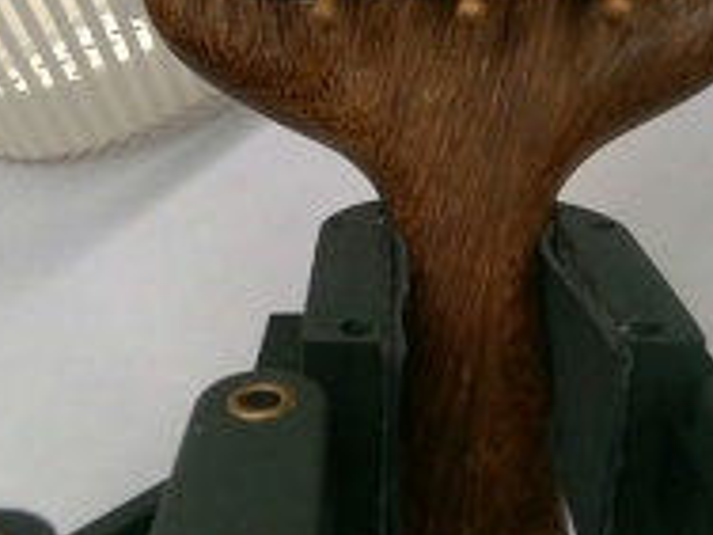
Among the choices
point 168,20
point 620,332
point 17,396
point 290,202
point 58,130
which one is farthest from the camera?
point 58,130

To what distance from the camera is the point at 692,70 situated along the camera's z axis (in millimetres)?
84

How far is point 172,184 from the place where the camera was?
257mm

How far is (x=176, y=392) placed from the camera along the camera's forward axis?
0.20m

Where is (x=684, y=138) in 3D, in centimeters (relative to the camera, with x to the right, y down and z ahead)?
(9.4, -3.7, 23.0)

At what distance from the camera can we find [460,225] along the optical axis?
0.08m

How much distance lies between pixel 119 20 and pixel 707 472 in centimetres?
21.9

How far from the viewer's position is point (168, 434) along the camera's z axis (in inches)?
7.69

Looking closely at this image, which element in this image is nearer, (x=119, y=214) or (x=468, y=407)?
(x=468, y=407)

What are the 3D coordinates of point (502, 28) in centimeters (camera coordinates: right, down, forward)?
(1.5, -2.4, 8.2)

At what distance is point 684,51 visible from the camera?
0.08m

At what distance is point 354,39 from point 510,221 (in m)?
0.02

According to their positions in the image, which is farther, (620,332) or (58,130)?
(58,130)

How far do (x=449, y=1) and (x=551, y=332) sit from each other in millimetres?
35

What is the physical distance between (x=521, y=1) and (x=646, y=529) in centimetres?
5.2

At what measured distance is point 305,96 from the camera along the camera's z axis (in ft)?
0.28

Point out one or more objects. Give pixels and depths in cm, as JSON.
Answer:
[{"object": "hairbrush", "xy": [472, 111], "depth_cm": 8.2}]

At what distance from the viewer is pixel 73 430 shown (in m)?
0.20
